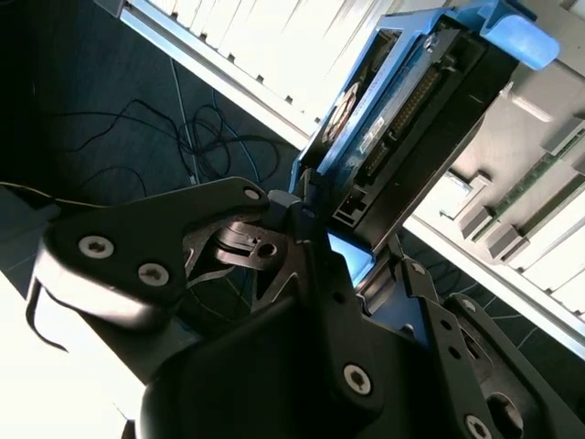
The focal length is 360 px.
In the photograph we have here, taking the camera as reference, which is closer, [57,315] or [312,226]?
[57,315]

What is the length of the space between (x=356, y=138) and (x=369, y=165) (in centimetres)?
2.8

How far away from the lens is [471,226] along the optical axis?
1.239 ft

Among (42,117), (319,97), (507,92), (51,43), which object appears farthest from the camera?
(42,117)

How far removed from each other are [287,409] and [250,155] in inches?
52.22

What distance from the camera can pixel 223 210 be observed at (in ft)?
0.332

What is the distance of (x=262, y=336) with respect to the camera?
0.074 meters

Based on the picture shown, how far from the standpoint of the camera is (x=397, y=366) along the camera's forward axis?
0.273 feet

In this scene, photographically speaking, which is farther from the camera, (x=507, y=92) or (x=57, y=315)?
(x=507, y=92)

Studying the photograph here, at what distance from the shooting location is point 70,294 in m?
0.068

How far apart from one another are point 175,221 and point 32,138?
6.274 ft

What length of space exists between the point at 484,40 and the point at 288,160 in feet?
4.009

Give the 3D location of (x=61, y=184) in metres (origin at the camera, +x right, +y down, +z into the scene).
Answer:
(-1.055, -0.157, 1.647)

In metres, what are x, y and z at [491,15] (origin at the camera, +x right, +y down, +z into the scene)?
(0.060, -0.061, 0.107)

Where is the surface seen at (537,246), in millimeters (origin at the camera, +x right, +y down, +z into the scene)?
(265, 30, 384)

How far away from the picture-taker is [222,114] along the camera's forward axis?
1.323 metres

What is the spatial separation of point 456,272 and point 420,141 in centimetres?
132.0

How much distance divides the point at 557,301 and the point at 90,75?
5.288 ft

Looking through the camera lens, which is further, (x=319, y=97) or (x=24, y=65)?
(x=24, y=65)

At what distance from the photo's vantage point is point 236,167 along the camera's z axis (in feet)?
4.557

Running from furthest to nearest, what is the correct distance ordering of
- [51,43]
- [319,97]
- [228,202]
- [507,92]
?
[51,43], [319,97], [507,92], [228,202]

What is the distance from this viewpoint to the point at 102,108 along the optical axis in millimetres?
1441

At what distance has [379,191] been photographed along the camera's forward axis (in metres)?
0.135
